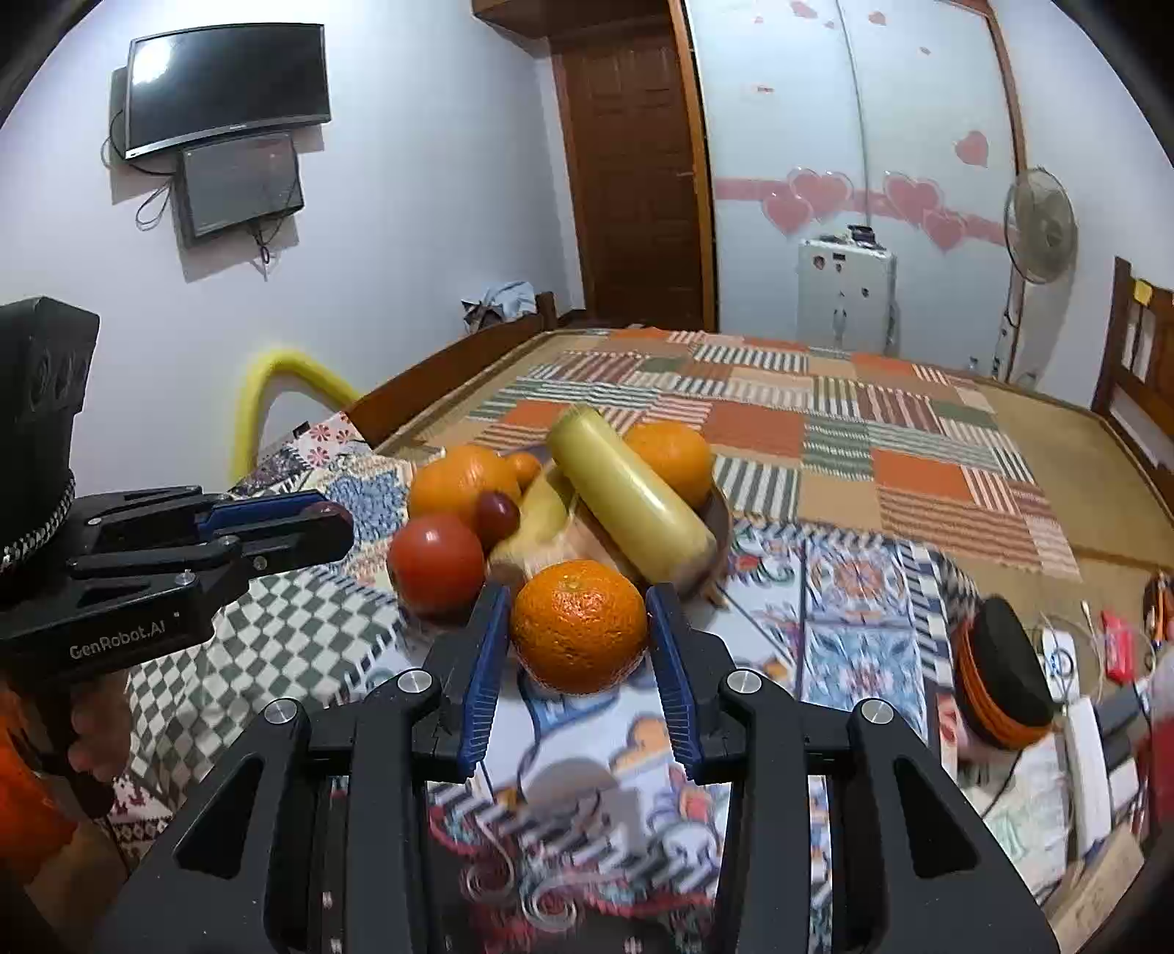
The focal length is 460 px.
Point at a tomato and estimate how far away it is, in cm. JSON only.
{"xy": [436, 563], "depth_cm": 19.4}
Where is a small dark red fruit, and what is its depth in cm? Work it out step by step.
Position in the image: (497, 511)
Endpoints: (479, 495), (507, 537)
Apparent size = sqrt((507 - 479)^2 + (537 - 495)^2) = 50 px
Physical size: about 2.5 cm
Depth = focal length * physical size / apparent size = 460 * 2.5 / 50 = 23.0 cm
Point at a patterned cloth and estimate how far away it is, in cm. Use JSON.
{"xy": [843, 624], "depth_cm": 19.5}
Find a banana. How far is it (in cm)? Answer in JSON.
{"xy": [535, 525], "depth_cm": 22.5}
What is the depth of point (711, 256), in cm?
175.7
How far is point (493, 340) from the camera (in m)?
1.158
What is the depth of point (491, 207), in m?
1.934
